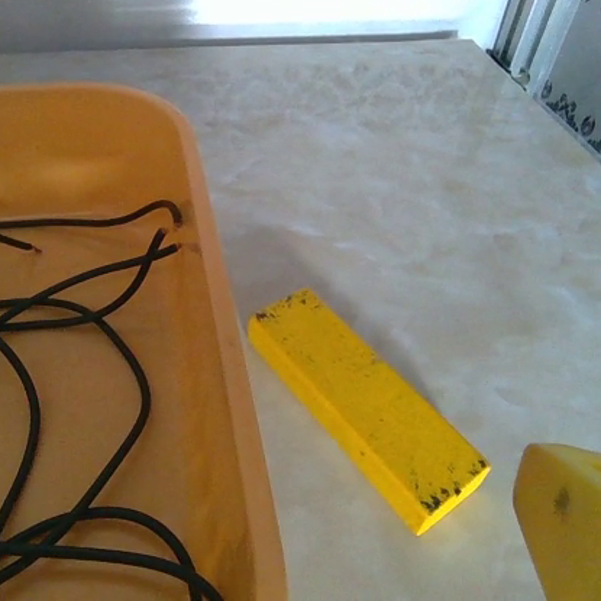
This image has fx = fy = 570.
(1) Depth of the yellow block at pixel x=422, y=464 from the viewer? Reply in plain English.
Solution: Somewhere near 17.1cm.
(2) How long is the yellow block at pixel x=422, y=464 physically? Reply in plain English.
Solution: It's 9.0cm long.
(3) Width across the yellow block at pixel x=422, y=464, please. Reply in plain English.
Solution: 3.1cm
